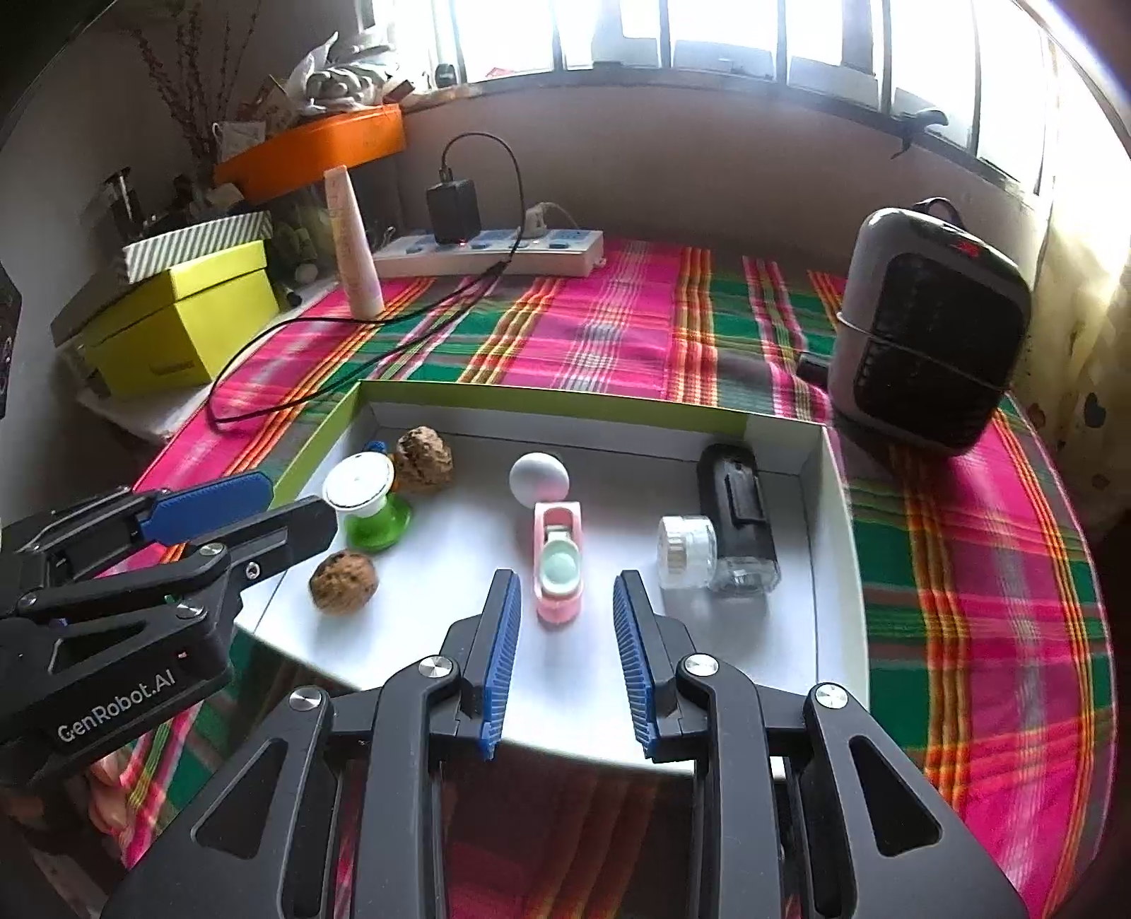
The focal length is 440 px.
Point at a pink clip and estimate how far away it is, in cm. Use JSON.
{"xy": [555, 522], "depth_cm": 17.2}
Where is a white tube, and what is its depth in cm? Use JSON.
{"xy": [355, 259], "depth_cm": 31.1}
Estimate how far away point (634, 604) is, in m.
0.102
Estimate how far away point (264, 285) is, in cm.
38.2
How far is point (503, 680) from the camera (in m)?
0.086
